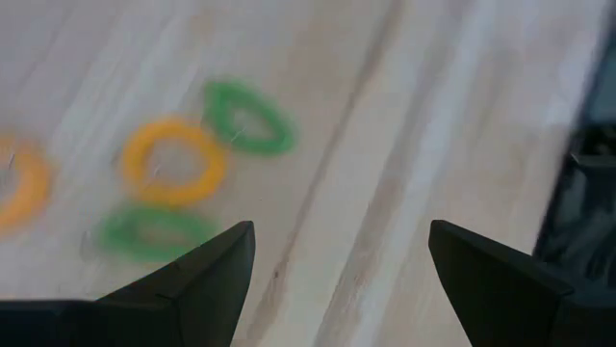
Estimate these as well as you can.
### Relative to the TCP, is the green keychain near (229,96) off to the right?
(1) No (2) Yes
(1) No

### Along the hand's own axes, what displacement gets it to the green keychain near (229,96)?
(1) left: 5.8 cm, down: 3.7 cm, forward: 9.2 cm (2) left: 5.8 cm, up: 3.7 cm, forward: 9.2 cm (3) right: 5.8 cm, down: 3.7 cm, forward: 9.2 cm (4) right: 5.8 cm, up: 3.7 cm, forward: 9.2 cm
(2) left: 5.8 cm, up: 3.7 cm, forward: 9.2 cm

